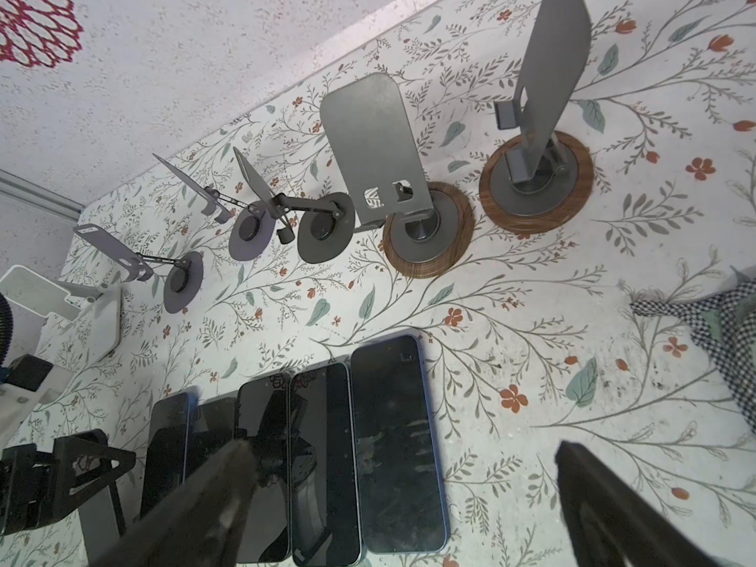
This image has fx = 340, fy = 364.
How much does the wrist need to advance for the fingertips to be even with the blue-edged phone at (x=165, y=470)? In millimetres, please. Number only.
183
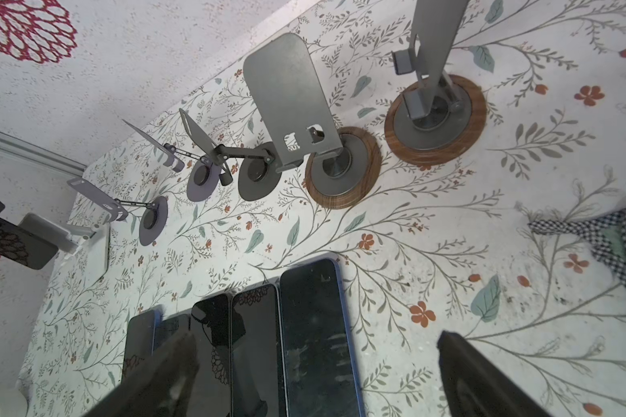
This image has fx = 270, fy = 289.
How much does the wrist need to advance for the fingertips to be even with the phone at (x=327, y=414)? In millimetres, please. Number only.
66
